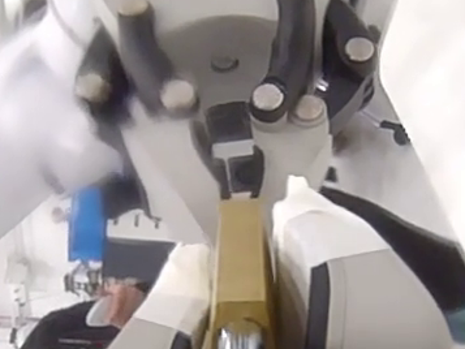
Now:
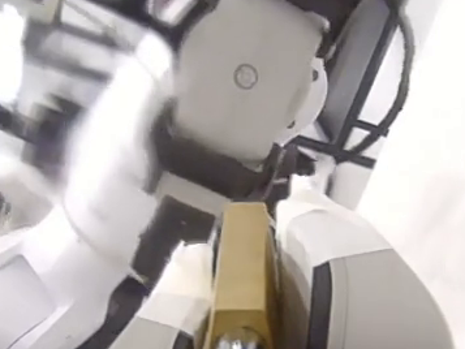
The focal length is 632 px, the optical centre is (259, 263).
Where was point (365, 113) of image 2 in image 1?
out of view
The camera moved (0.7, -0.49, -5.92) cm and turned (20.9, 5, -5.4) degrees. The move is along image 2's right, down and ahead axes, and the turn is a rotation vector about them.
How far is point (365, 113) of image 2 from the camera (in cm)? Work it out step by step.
Same point in image 1: out of view, so can't triangulate
Depth by eye: about 134.2 cm
